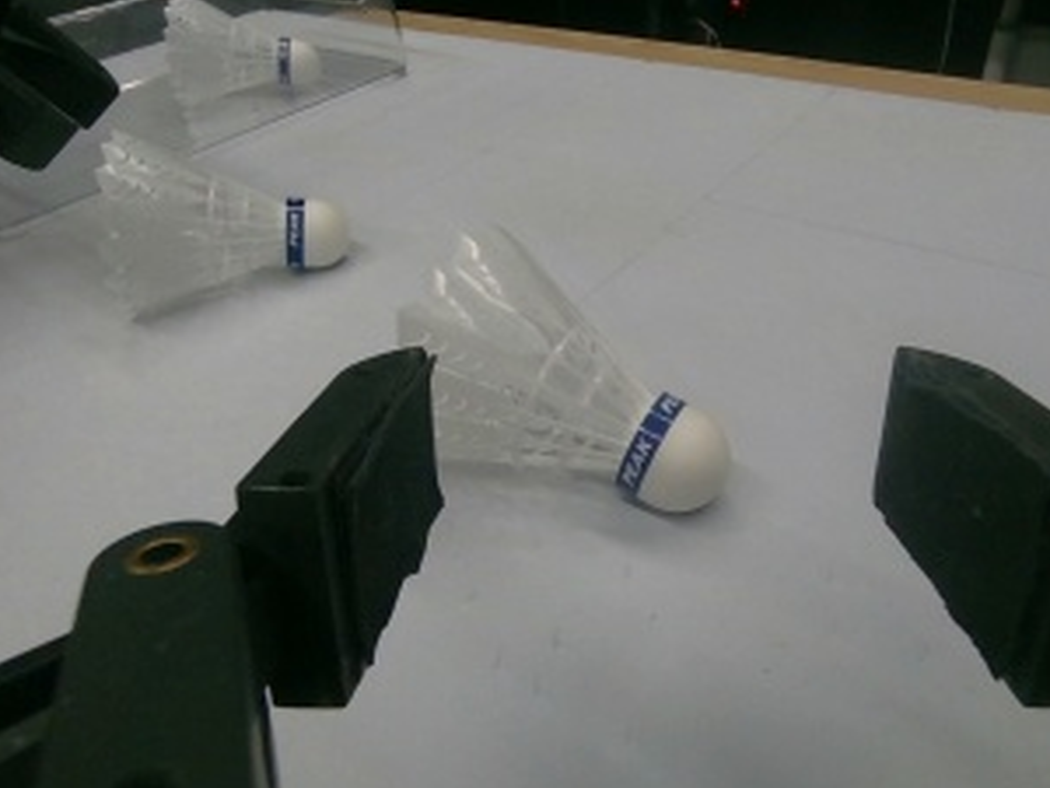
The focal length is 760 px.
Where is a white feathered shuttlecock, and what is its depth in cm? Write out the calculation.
Pixel: (225, 57)
Endpoints: (169, 50), (316, 50)
Size in pixels = 316 - 169 = 147 px
Real size: about 7.8 cm
Depth = focal length * real size / size in pixels = 760 * 7.8 / 147 = 40.3 cm
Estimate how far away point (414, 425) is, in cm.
9.2
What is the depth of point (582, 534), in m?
0.181
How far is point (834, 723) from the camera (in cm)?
14.2
